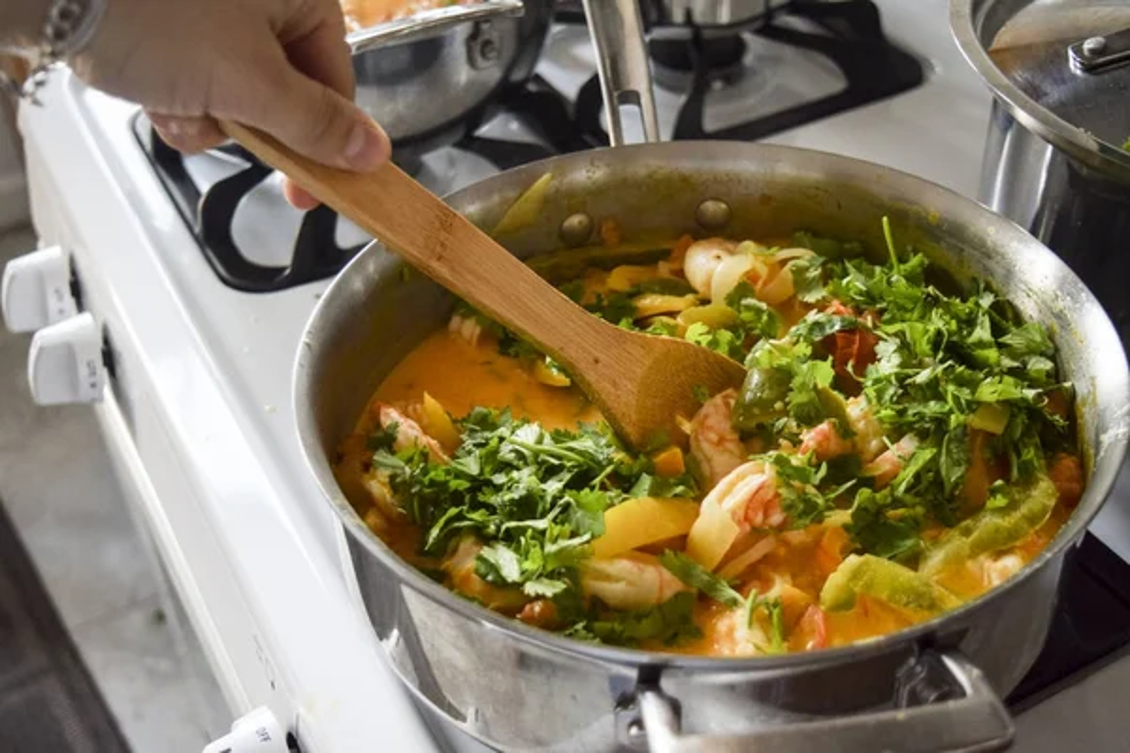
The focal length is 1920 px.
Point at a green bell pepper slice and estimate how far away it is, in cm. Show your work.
Position in the image: (993, 526)
Edges: (920, 571), (1055, 490)
Apparent size = √((1055 - 920)² + (571 - 490)²) = 157 px
Physical size ≈ 5.9 cm
Depth = focal length × physical size / apparent size = 1920 × 5.9 / 157 = 72.2 cm
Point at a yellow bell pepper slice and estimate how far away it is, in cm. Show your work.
Position in the image: (645, 524)
Edges: (594, 543), (697, 505)
Apparent size = √((697 - 594)² + (543 - 505)²) = 110 px
Physical size ≈ 4.1 cm
Depth = focal length × physical size / apparent size = 1920 × 4.1 / 110 = 71.6 cm
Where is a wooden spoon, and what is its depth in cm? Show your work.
Position in the image: (516, 296)
Edges: (226, 123), (697, 409)
Apparent size = √((697 - 226)² + (409 - 123)²) = 551 px
Physical size ≈ 21.3 cm
Depth = focal length × physical size / apparent size = 1920 × 21.3 / 551 = 74.2 cm
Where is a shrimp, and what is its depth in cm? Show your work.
Position in the image: (629, 580)
Edges: (581, 576), (688, 588)
Apparent size = √((688 - 581)² + (588 - 576)²) = 108 px
Physical size ≈ 3.9 cm
Depth = focal length × physical size / apparent size = 1920 × 3.9 / 108 = 69.3 cm
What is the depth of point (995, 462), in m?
0.75
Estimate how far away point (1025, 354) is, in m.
0.76
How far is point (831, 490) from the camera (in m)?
0.73
